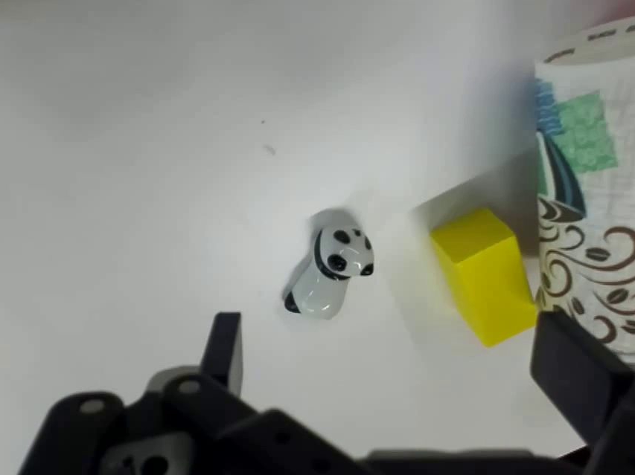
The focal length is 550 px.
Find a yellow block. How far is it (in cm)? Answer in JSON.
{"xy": [474, 242], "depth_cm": 24.9}
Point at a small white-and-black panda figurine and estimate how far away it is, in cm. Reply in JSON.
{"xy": [342, 261], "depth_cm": 24.0}
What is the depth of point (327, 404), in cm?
32.2
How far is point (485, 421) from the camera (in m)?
0.361
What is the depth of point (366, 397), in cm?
32.6
